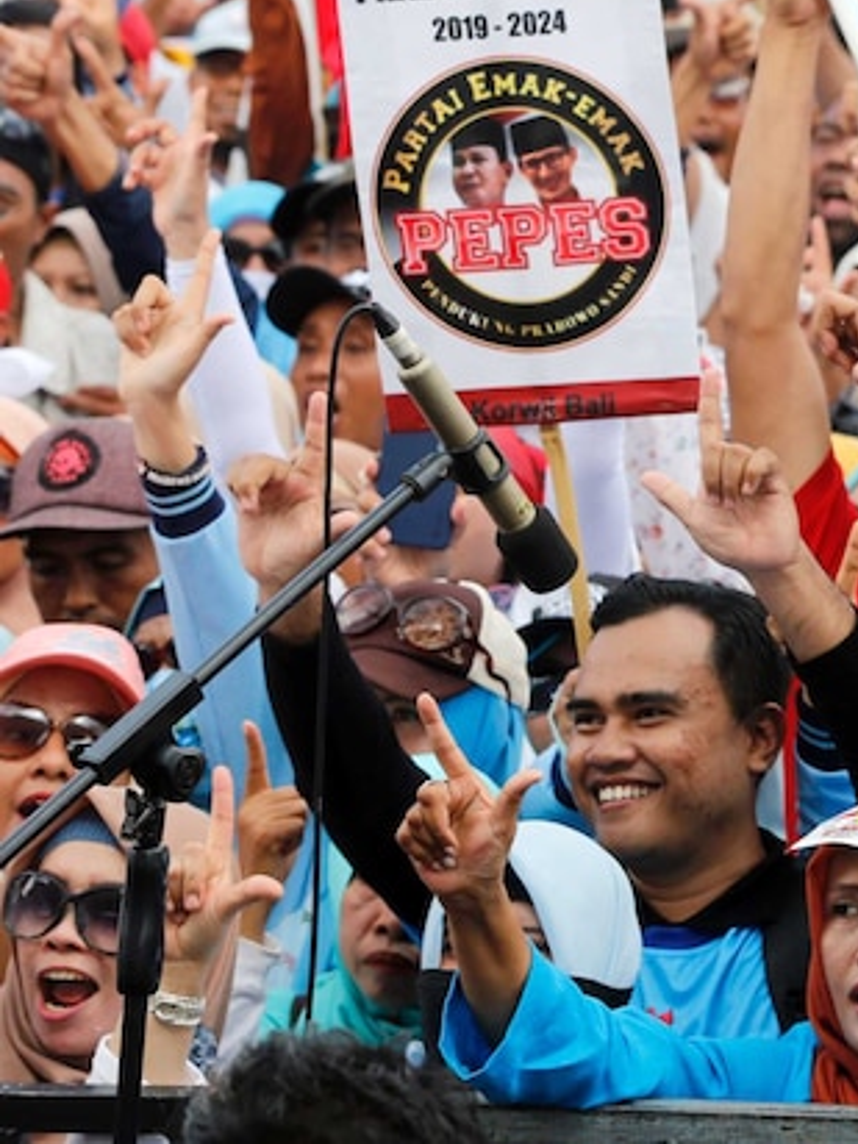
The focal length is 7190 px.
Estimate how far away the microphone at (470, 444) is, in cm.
844.5
